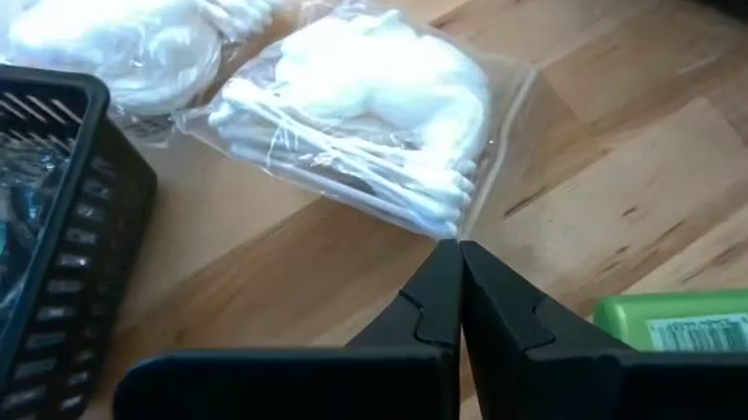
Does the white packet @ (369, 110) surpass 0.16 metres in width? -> Nope
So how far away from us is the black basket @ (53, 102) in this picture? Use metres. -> 0.121 metres
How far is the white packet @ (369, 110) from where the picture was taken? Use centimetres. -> 14.2 centimetres
